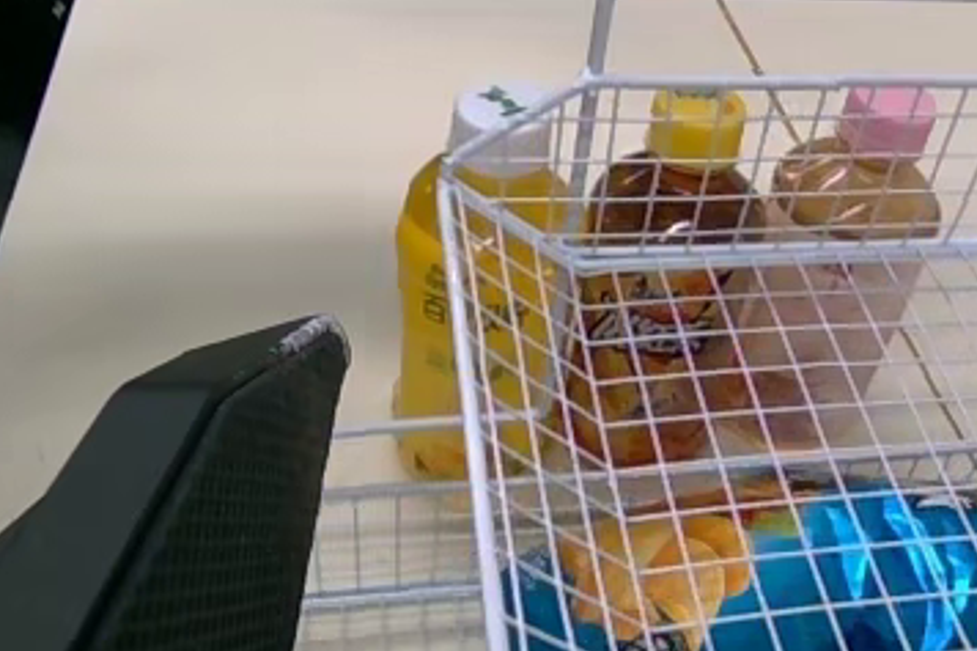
To bring the yellow cap near 698,122 to the pink cap near 887,122, should the robot move it toward the left or the right side of the image?

Right.

Is the yellow cap near 698,122 too wide for the robot's fingers, which open to 0.01 meters?

Yep.

